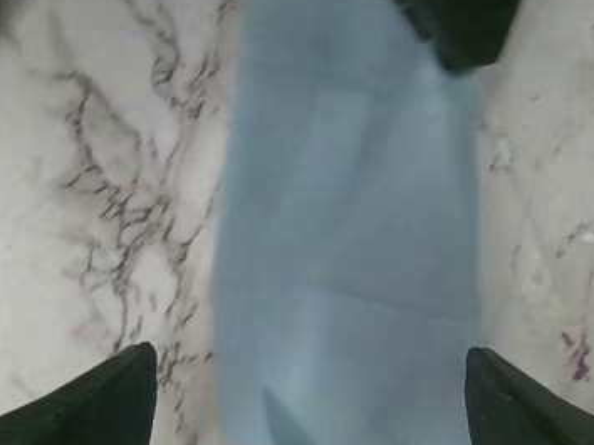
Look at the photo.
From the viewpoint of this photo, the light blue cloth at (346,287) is 0.177 meters away.
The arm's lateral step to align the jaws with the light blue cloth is 0.009 meters to the right.
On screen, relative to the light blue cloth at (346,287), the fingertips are lower.
